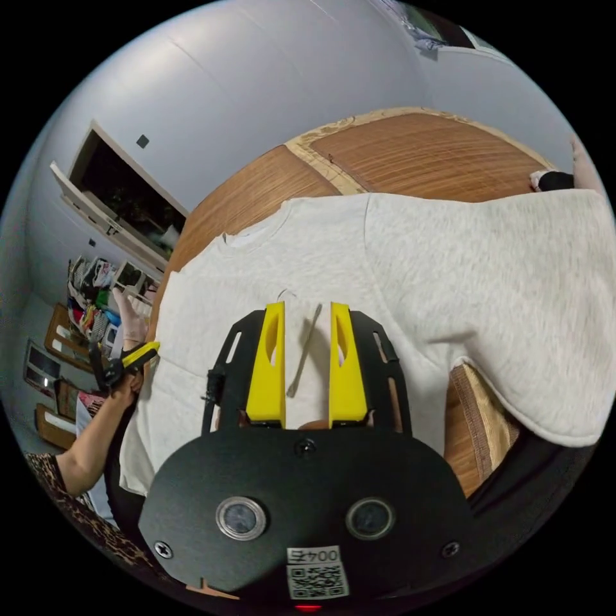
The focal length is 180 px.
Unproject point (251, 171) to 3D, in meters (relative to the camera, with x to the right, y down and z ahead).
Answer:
(-0.324, -0.826, 0.824)

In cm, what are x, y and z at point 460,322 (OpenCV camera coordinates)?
(13.3, 0.9, 12.0)

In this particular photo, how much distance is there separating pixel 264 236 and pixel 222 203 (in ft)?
2.011

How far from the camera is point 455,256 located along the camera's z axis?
0.161 m

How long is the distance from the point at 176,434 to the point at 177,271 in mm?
643

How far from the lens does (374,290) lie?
0.210 metres

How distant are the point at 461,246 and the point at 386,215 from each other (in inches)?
4.76

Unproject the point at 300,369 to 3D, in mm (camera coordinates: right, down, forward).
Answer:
(-8, 74, 225)

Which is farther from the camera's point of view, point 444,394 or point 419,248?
point 419,248

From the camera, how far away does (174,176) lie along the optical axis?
1144mm

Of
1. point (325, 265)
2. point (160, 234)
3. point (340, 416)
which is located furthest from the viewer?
point (160, 234)

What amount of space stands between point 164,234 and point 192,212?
2.437 meters

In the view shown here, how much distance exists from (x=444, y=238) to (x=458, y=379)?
17.1cm

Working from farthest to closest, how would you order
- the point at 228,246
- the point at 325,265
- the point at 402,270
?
the point at 228,246 > the point at 325,265 > the point at 402,270

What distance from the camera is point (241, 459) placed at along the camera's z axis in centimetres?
4.1

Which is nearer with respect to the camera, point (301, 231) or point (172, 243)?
point (301, 231)

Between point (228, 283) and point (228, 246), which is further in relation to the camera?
point (228, 246)

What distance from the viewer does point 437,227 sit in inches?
7.37

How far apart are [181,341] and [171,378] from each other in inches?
4.24

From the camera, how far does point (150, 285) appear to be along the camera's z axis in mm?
2023

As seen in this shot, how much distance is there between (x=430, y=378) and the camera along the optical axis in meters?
0.142

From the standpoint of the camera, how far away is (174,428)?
293 mm

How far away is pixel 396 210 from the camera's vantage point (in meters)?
0.229
